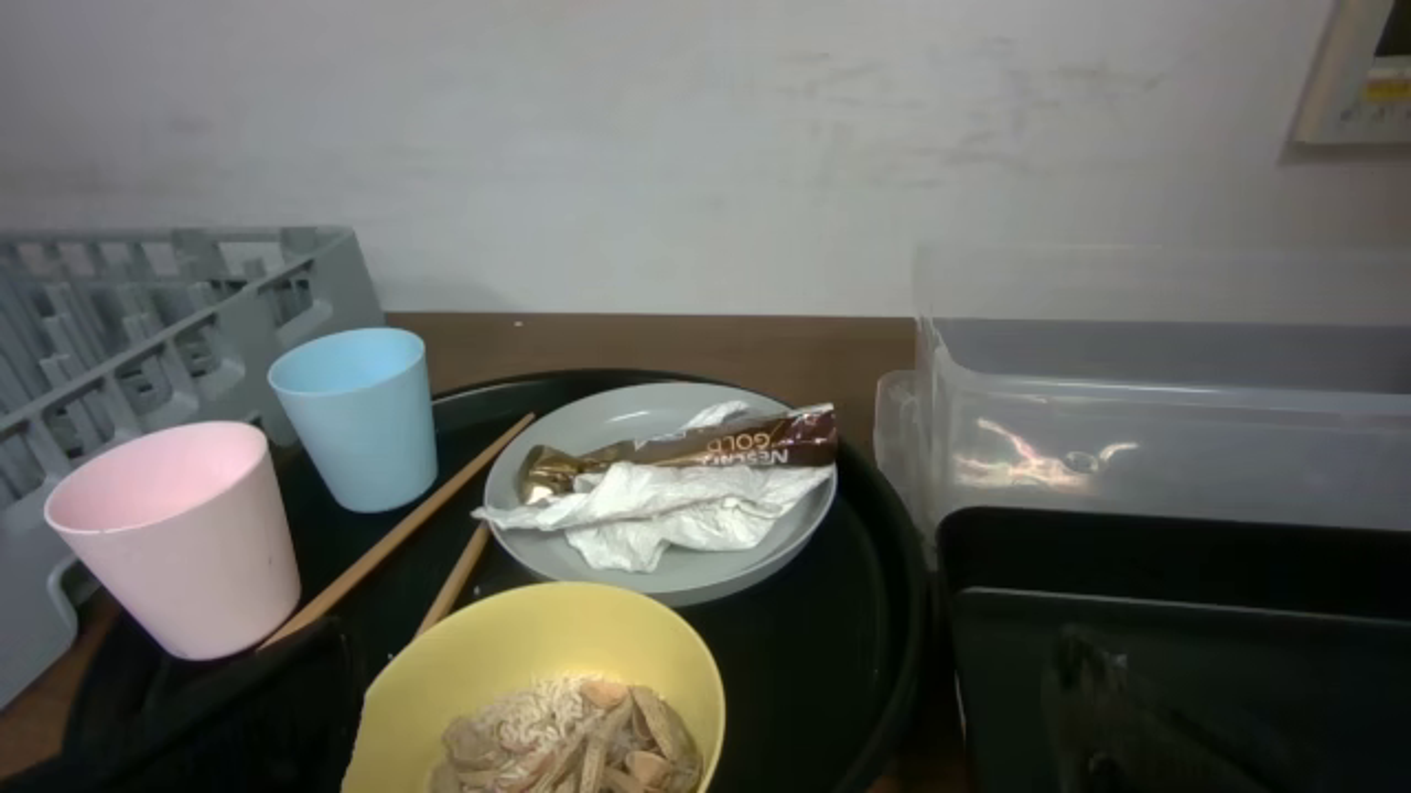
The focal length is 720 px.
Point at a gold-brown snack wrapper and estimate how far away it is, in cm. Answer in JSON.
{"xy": [785, 439], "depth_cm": 37.6}
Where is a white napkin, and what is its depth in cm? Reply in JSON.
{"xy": [644, 507], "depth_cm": 35.1}
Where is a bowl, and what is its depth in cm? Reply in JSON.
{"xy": [541, 631], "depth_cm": 27.9}
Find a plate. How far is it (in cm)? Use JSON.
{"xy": [640, 410], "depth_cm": 45.7}
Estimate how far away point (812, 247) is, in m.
0.60
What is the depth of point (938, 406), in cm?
31.0
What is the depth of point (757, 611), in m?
0.32
